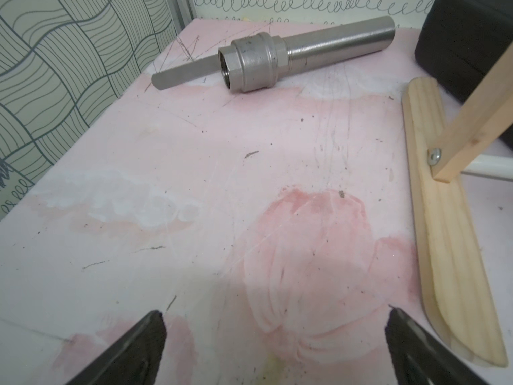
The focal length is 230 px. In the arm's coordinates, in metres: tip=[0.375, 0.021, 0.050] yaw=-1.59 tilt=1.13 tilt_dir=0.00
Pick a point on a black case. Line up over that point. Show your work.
Black case: pixel (471, 28)
Where the gripper would land: (278, 335)
Offset right in the picture ≈ 0.166 m
Offset up in the picture ≈ 0.198 m
Picture right, in the arm's axes = (cos(yaw), sin(yaw)) = (cos(-1.59), sin(-1.59)) = (-0.019, -1.000)
Picture up, in the arm's axes = (-sin(yaw), cos(yaw)) = (1.000, -0.019)
Move = offset right · picture right + offset up · picture up = 0.166 · (-0.019, -1.000) + 0.198 · (1.000, -0.019) = (0.195, -0.170) m
Target = tip + move = (0.375, 0.021) + (0.195, -0.170) = (0.570, -0.149) m
Length of the move = √(0.195² + (-0.170)²) = 0.259 m
Lined up to begin with (within 0.02 m)? 0.259 ≥ 0.02, so no
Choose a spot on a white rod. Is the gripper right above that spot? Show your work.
White rod: pixel (512, 167)
Where the gripper would land: (278, 335)
Offset right in the picture ≈ 0.159 m
Offset up in the picture ≈ 0.087 m
Picture right, in the arm's axes = (cos(yaw), sin(yaw)) = (cos(-1.59), sin(-1.59)) = (-0.019, -1.000)
Picture up, in the arm's axes = (-sin(yaw), cos(yaw)) = (1.000, -0.019)
Move = offset right · picture right + offset up · picture up = 0.159 · (-0.019, -1.000) + 0.087 · (1.000, -0.019) = (0.084, -0.161) m
Target = tip + move = (0.375, 0.021) + (0.084, -0.161) = (0.459, -0.140) m
Length of the move = √(0.084² + (-0.161)²) = 0.182 m
Lined up (within 0.02 m)? 0.182 ≥ 0.02, so no
